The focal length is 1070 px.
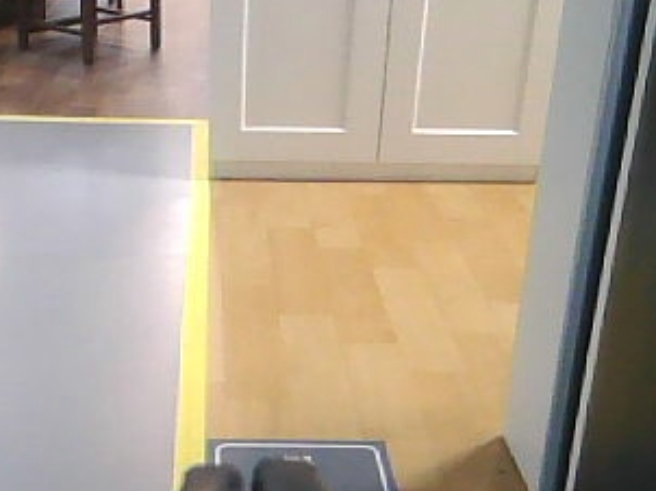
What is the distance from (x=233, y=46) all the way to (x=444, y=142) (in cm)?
68.4

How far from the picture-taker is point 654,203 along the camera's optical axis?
118.4cm

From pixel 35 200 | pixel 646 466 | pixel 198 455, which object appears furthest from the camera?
pixel 35 200

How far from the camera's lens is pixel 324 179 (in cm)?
320.4

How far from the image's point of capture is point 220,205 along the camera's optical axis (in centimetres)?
285.2

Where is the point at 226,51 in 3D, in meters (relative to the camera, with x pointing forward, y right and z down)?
(3.027, -0.288, -0.548)

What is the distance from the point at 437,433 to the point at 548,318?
1.014 feet

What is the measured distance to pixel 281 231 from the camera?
2.700 meters

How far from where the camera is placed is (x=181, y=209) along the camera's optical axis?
2.666m

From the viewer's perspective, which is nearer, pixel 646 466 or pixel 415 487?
pixel 646 466

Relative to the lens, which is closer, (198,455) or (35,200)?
(198,455)

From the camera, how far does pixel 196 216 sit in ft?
8.604

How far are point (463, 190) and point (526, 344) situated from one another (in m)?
1.229

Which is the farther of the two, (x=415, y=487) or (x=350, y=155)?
(x=350, y=155)

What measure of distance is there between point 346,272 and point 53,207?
76.4 cm

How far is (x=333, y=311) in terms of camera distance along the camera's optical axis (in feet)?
7.529

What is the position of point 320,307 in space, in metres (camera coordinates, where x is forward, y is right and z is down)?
(2.315, -0.018, 0.136)

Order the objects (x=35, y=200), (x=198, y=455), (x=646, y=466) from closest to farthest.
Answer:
(x=646, y=466) < (x=198, y=455) < (x=35, y=200)

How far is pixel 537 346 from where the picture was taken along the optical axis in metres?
1.789

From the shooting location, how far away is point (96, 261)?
2.363m

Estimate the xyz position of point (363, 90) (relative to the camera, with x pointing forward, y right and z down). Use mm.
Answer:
(3123, 100, -447)

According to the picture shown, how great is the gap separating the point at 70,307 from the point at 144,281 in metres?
0.187

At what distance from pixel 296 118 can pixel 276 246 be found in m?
0.646
